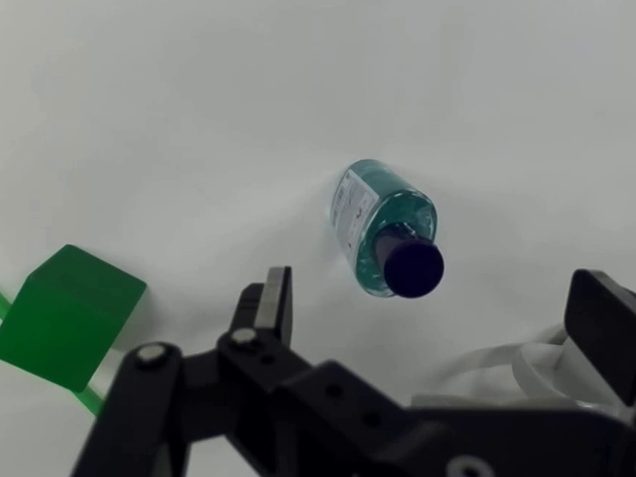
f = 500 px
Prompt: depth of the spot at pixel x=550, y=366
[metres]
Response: 0.314 metres

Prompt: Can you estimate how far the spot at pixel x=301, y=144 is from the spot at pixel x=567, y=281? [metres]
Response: 0.194 metres

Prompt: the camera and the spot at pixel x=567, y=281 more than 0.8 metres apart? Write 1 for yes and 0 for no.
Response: 0

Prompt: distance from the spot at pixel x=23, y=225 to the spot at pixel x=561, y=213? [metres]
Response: 0.315 metres

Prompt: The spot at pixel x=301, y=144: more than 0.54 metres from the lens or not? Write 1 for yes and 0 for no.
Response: 0

